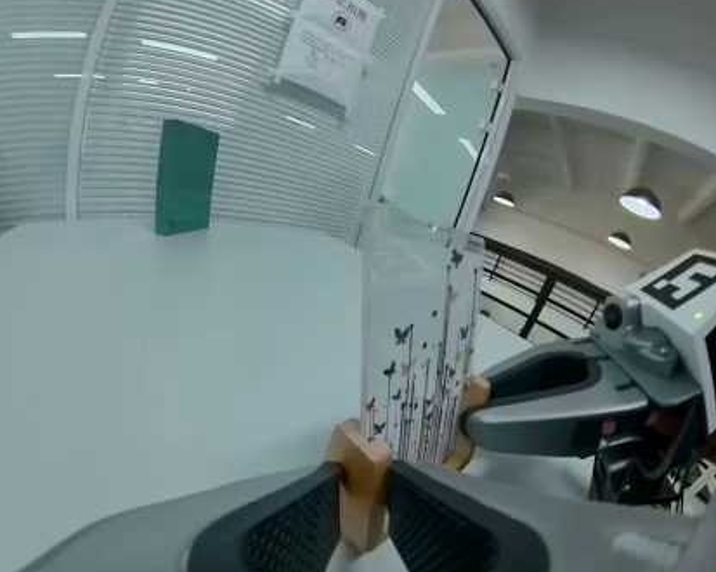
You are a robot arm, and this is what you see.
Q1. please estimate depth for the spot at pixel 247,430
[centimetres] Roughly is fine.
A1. 16 cm.

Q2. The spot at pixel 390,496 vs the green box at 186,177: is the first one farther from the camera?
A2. No.

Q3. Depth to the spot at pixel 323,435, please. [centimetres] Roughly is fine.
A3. 17 cm.

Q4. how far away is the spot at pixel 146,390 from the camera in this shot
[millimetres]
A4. 159 mm.

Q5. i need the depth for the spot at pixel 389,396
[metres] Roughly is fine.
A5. 0.10 m.

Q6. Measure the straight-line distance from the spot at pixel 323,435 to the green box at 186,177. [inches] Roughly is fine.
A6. 26 in.

